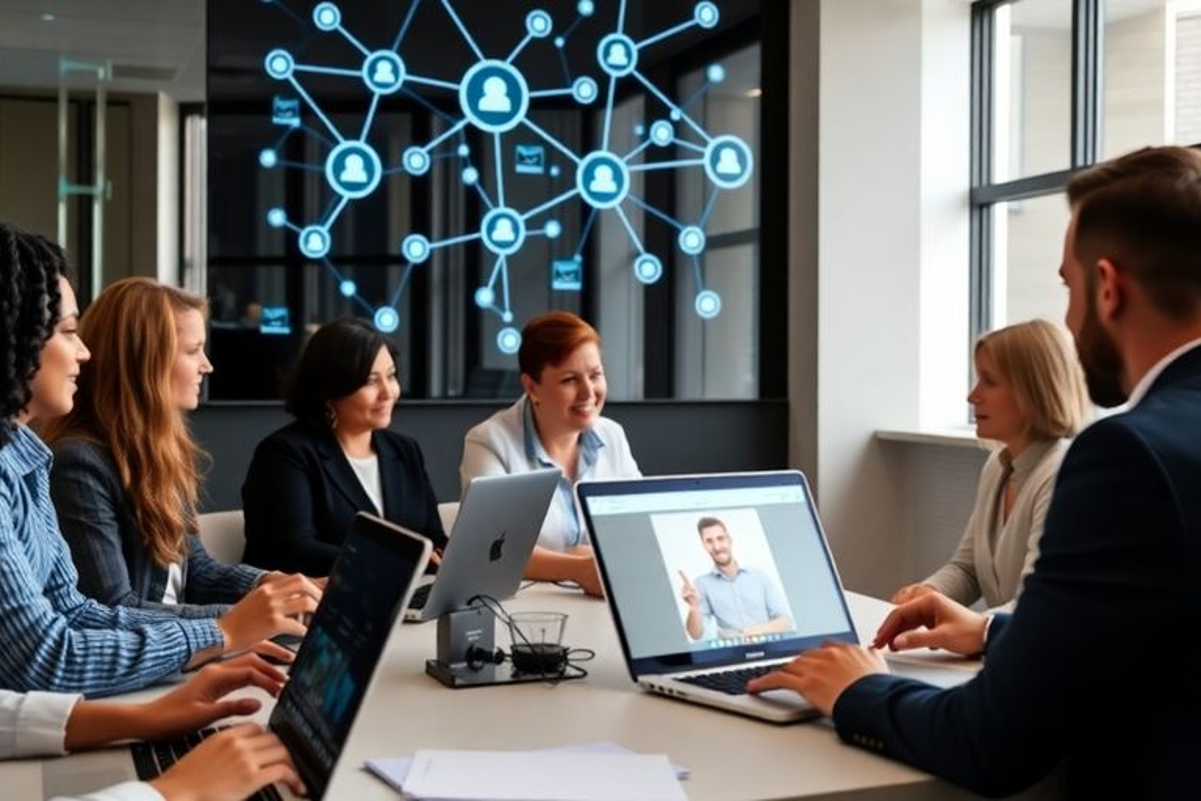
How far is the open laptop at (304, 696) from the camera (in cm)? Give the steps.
Endpoints: (390, 522), (143, 777)
Actual size ≈ 36.3 cm
Size in pixels = sqrt((390 - 143)^2 + (777 - 522)^2) = 355 px
Focal length ≈ 1430 px
Depth = focal length * actual size / size in pixels = 1430 * 36.3 / 355 = 146.2 cm
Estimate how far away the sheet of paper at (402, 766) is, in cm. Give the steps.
Endpoints: (375, 776), (679, 764)
Actual size ≈ 35.0 cm
Size in pixels = sqrt((679 - 375)^2 + (776 - 764)^2) = 304 px
Depth = focal length * actual size / size in pixels = 1430 * 35.0 / 304 = 164.6 cm
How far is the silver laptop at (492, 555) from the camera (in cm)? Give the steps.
Endpoints: (405, 620), (558, 470)
Actual size ≈ 33.8 cm
Size in pixels = sqrt((558 - 405)^2 + (620 - 470)^2) = 214 px
Depth = focal length * actual size / size in pixels = 1430 * 33.8 / 214 = 225.9 cm
